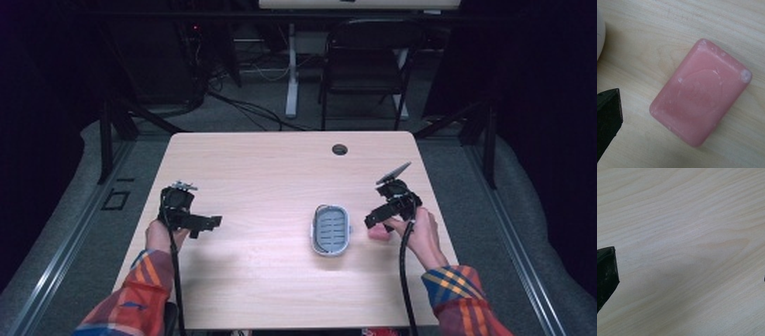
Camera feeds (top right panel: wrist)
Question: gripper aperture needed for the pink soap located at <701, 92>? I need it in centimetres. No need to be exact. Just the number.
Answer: 5

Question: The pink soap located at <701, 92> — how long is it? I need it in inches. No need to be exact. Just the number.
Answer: 3

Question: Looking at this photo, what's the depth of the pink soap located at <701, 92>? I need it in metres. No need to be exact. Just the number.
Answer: 0.12

